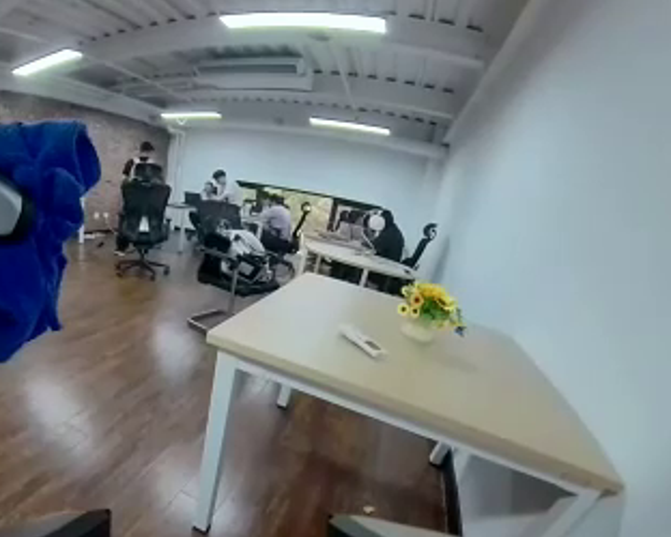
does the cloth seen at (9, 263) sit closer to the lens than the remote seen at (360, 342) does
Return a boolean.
true
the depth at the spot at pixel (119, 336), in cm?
175.2 cm
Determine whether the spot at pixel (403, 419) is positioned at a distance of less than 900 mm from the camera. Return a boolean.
true
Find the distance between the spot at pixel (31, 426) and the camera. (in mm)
812 mm
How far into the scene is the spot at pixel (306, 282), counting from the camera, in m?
1.327 m
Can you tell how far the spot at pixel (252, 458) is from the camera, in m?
1.130 m
